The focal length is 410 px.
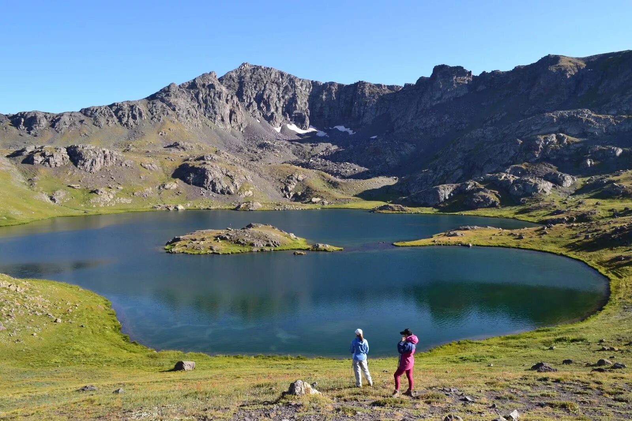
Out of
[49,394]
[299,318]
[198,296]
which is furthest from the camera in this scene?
[198,296]

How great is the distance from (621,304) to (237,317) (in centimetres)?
5997

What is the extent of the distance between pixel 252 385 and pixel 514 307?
55.6 m

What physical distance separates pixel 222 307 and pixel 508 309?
156ft

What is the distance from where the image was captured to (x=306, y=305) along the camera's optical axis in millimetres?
70750

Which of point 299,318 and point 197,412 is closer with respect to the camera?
point 197,412

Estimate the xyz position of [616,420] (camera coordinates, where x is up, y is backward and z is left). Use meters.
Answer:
(-9.26, -18.14, -13.24)

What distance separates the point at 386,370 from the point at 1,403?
26805mm

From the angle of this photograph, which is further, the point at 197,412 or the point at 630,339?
the point at 630,339

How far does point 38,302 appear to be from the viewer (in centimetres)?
6053

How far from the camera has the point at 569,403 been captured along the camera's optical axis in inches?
803

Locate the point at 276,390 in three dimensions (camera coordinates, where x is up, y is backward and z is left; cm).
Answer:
(-1070, -2450, 236)

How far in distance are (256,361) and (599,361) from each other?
32.2 m

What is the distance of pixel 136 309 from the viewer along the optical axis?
2771 inches

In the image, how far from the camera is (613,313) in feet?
196

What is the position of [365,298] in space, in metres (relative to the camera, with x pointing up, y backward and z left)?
(-15.86, -74.38, -8.88)

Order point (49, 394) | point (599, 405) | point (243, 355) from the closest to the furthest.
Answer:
1. point (599, 405)
2. point (49, 394)
3. point (243, 355)

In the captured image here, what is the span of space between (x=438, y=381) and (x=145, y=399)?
18.2m

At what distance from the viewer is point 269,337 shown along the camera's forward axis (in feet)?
187

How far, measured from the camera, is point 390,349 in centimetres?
5153

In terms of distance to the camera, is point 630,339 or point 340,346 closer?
point 630,339

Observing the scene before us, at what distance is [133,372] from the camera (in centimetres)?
4031

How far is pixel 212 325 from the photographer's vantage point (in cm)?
6225
